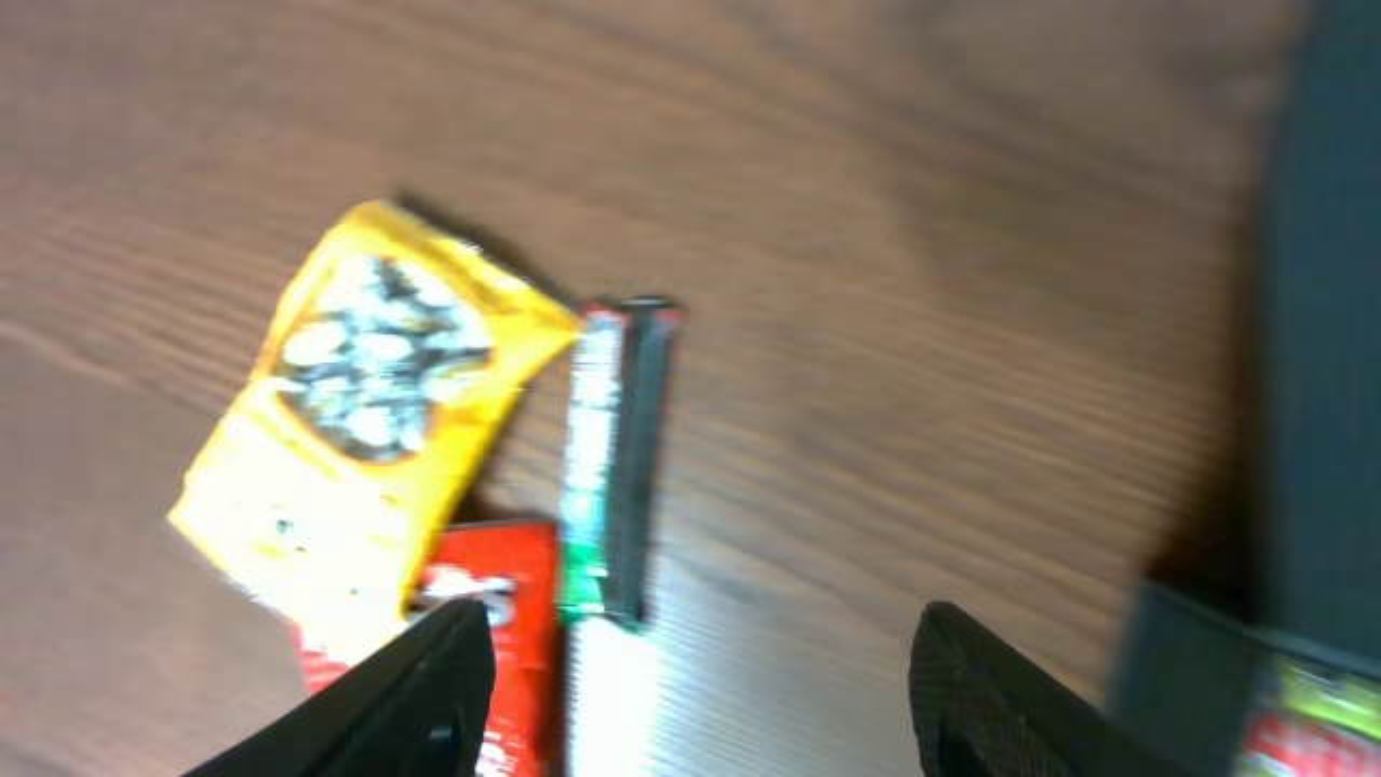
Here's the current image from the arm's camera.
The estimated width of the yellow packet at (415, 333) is 100 mm.
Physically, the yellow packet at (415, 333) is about 170 mm in length.
